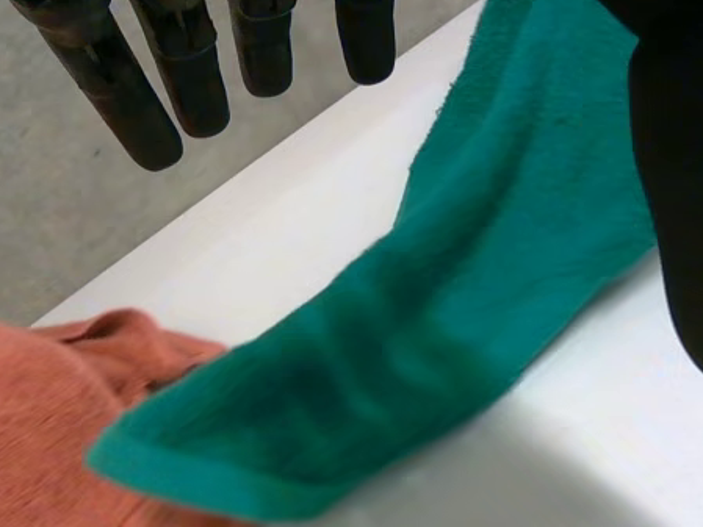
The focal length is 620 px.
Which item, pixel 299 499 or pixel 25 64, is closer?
pixel 299 499

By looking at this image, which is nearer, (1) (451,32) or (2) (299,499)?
(2) (299,499)

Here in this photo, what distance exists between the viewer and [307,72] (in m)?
0.717

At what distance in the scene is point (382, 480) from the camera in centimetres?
21.7

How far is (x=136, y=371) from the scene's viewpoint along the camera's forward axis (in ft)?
1.129

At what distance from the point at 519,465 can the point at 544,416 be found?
0.067ft

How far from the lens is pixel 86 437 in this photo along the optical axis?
0.301 m

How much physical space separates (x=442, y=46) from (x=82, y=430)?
1.837 ft

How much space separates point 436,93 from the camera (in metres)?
0.563

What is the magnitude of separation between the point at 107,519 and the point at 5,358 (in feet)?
0.347

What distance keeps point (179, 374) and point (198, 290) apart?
13.4 cm

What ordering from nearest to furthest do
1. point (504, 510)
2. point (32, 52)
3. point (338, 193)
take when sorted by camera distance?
1. point (504, 510)
2. point (338, 193)
3. point (32, 52)

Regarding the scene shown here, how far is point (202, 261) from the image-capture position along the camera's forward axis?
1.693 feet

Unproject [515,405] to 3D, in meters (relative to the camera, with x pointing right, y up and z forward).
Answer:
(0.059, -0.051, 0.215)

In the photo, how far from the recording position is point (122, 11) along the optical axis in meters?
0.612

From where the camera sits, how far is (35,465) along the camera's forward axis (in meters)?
0.281

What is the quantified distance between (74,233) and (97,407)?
391 millimetres

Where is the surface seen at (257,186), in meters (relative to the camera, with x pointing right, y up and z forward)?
(-0.091, 0.074, 0.613)

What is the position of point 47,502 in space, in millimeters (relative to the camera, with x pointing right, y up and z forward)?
(-136, -108, 274)

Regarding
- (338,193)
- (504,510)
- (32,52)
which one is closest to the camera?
(504,510)

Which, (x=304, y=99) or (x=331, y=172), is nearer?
(x=331, y=172)

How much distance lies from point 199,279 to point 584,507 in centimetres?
36.8

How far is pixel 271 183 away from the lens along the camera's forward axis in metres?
0.596
